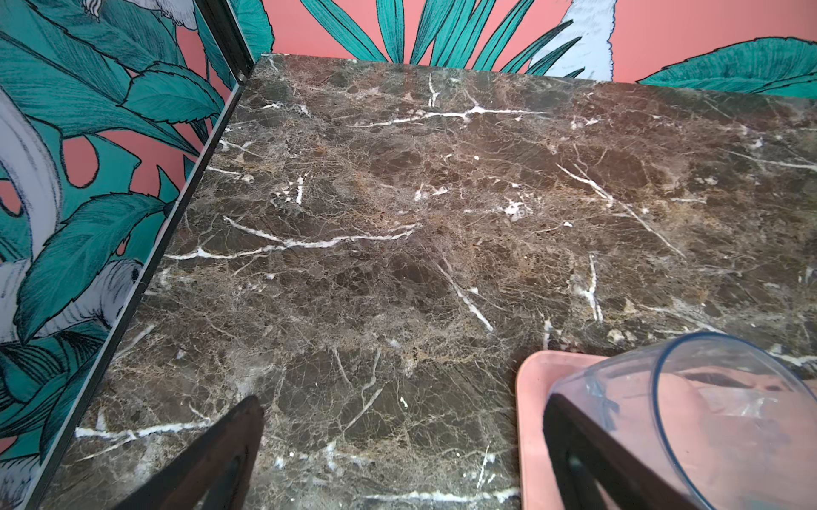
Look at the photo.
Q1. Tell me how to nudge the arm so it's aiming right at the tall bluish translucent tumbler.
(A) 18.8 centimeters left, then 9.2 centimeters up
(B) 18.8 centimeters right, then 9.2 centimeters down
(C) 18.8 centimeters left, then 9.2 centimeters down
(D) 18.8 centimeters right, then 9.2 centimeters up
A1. B

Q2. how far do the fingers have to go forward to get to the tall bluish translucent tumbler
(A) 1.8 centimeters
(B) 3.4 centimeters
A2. B

